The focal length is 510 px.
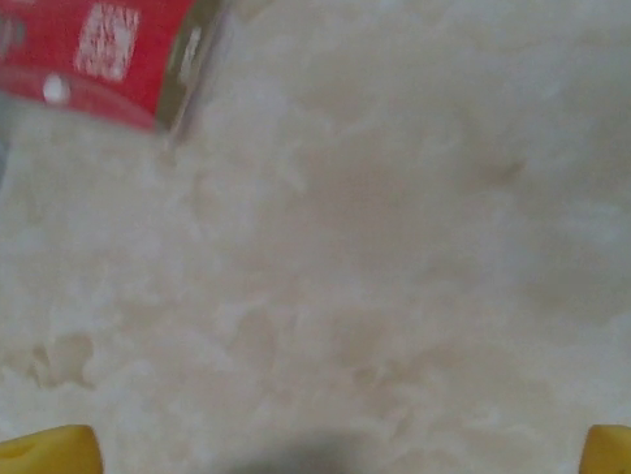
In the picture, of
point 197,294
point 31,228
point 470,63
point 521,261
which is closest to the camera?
point 521,261

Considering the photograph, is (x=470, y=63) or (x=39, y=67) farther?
(x=39, y=67)

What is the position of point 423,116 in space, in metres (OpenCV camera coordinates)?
(0.042, -0.047, 0.201)

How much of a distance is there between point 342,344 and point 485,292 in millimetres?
57

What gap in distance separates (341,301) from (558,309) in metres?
0.079

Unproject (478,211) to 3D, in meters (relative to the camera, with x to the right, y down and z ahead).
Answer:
(0.060, -0.009, 0.186)

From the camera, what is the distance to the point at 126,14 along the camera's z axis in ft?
0.868

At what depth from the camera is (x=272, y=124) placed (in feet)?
0.748

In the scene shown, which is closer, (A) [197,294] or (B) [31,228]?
(A) [197,294]

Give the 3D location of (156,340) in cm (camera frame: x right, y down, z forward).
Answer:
(-7.1, 4.7, 23.1)

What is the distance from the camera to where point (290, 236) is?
214mm

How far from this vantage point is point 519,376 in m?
0.169

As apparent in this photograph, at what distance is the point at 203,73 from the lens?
247 millimetres

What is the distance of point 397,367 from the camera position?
186mm

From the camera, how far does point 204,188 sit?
236 mm

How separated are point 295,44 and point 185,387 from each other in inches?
6.21

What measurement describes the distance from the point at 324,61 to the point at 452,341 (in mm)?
129

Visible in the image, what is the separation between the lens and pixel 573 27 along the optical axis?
0.184m

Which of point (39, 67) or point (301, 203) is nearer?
point (301, 203)

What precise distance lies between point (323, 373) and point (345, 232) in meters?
0.056

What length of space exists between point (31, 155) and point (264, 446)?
0.203 metres

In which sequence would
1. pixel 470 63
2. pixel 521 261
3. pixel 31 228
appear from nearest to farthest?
pixel 521 261 → pixel 470 63 → pixel 31 228

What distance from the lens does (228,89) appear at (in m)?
0.241
